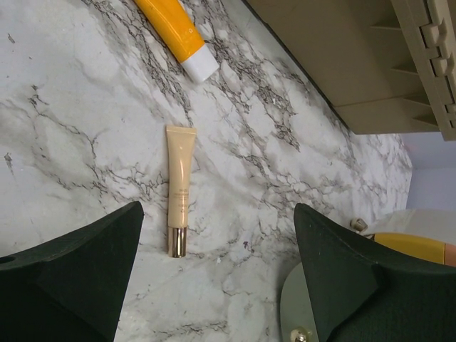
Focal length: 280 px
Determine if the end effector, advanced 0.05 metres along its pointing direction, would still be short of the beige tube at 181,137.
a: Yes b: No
a: Yes
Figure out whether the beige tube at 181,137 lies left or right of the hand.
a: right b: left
b: left
